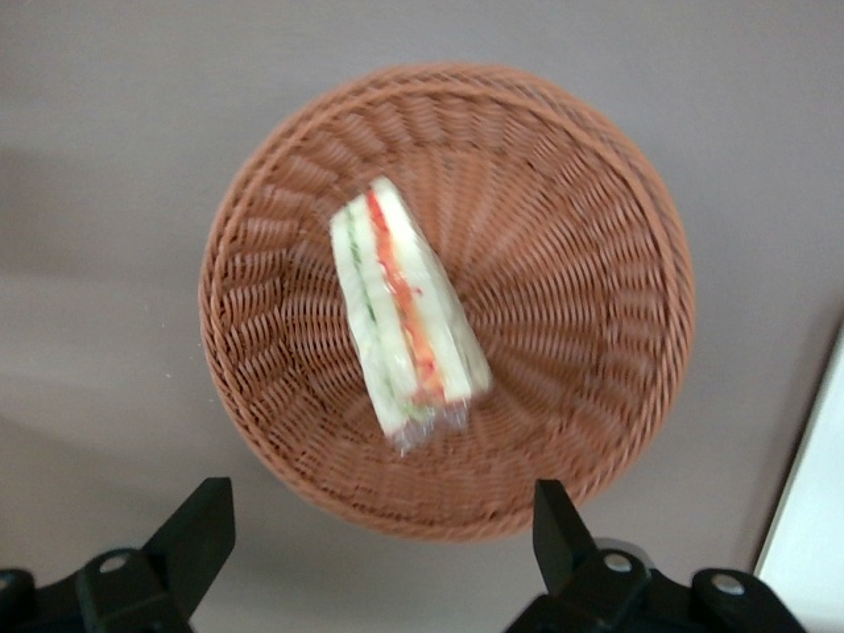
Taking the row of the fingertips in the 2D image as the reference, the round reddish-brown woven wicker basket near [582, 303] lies above it.
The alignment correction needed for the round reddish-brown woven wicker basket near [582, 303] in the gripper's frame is 4.6 inches to the right and 1.4 inches up.
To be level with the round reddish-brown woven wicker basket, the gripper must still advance 7.1 inches.
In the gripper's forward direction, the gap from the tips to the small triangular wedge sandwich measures 3.9 inches.
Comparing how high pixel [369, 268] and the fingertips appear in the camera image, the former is higher.
